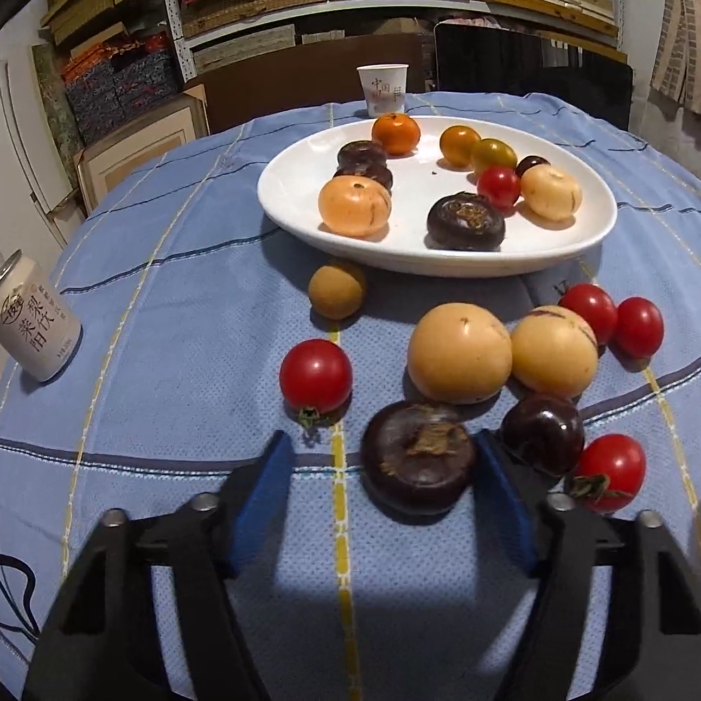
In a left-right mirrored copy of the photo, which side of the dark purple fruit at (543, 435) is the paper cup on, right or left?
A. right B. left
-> A
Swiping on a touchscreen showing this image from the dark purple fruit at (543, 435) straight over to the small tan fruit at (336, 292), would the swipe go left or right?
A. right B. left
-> B
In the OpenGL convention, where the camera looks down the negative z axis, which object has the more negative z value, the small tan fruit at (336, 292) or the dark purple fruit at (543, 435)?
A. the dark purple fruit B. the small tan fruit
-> B
